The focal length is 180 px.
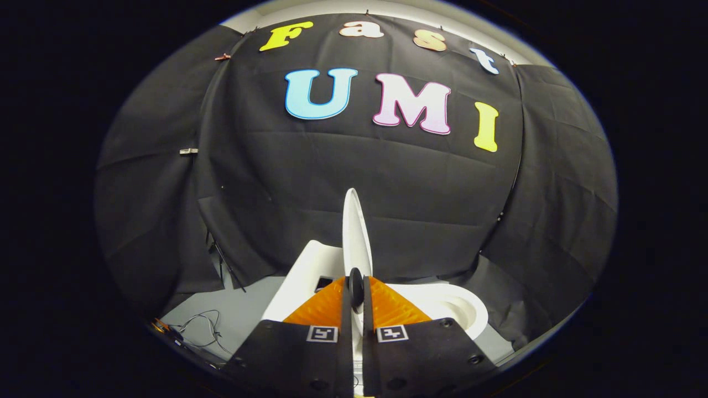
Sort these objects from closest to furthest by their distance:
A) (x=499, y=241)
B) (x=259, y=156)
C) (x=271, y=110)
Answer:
(x=271, y=110), (x=259, y=156), (x=499, y=241)

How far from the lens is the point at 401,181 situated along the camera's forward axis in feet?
2.67

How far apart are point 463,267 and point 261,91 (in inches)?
70.50

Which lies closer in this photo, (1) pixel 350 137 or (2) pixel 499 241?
(1) pixel 350 137

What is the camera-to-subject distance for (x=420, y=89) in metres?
0.62

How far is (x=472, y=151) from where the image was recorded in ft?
2.40

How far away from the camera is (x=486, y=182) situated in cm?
79.8

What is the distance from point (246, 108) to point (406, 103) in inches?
30.30

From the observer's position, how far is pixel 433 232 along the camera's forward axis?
940 millimetres

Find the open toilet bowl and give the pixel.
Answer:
(457, 309)

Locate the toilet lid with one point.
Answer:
(355,234)

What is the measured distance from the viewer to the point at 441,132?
704 millimetres

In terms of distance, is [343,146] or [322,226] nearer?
[343,146]

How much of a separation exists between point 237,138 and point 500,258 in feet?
5.96

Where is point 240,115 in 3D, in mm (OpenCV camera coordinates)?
(-598, -496, 644)

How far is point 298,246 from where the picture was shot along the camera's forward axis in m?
1.00

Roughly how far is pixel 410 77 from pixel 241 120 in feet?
2.79

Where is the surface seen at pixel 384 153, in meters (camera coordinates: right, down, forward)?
(0.113, -0.241, 0.761)

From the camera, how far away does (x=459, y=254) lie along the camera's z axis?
1.02 m
